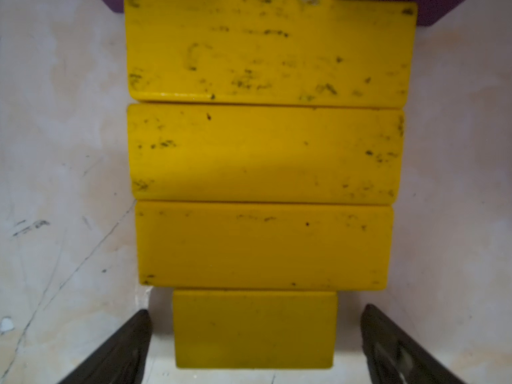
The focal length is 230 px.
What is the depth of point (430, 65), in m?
0.089
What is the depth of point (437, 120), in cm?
9.1
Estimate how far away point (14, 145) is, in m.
0.090
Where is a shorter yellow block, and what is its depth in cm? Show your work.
Position in the image: (254, 329)
Endpoints: (173, 328), (335, 330)
Apparent size = √((335 - 173)² + (330 - 328)²) = 162 px
Real size ≈ 6.1 cm
Distance from the camera = focal length · real size / apparent size = 230 · 6.1 / 162 = 8.7 cm
